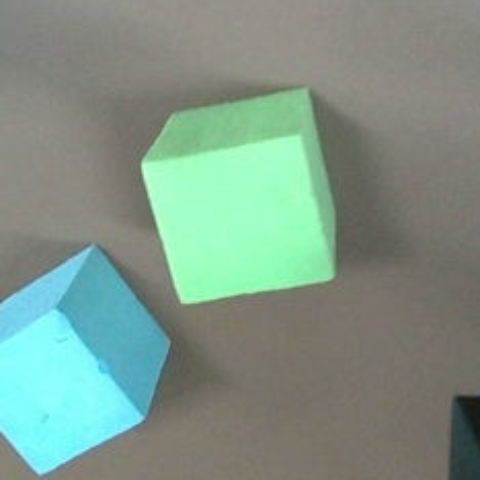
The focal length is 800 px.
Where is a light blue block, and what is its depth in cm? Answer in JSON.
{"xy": [64, 364], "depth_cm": 32.3}
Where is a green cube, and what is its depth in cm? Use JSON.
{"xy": [236, 187], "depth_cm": 29.2}
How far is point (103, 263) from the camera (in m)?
0.37
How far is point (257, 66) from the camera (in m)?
0.34
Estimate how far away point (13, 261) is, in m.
0.38
